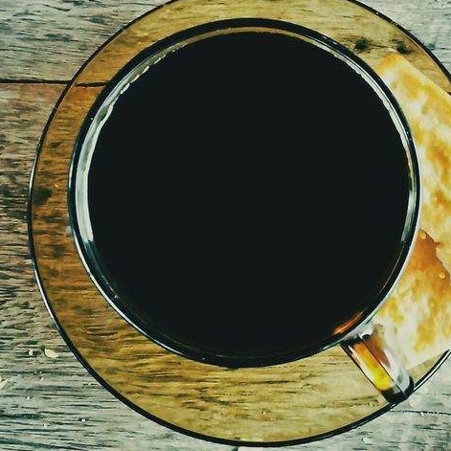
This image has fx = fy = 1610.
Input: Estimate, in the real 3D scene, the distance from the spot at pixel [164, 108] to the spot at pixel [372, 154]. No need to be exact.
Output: 0.06 m.
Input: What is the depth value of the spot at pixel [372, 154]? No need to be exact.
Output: 0.47 m.
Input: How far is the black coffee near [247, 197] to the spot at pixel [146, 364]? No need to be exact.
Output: 0.07 m.
